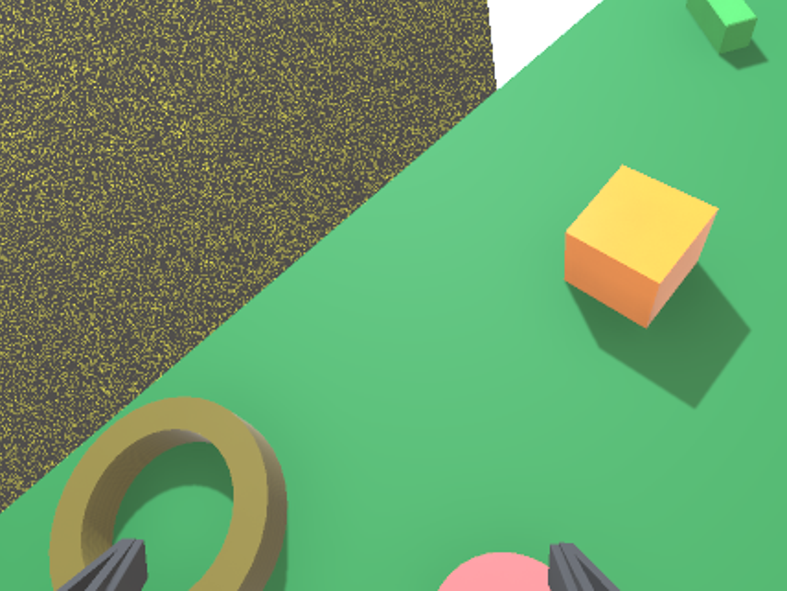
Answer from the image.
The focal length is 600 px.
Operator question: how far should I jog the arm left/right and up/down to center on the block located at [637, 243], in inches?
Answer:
Right: 4.6 in, up: 1.9 in.
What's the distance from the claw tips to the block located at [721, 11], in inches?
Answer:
14.2 in.
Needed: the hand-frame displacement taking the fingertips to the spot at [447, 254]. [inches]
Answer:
Right: 1.7 in, up: 1.1 in, forward: 8.1 in.
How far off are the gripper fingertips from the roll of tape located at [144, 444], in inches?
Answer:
7.7 in.
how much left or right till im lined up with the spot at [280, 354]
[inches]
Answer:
Left: 1.9 in.
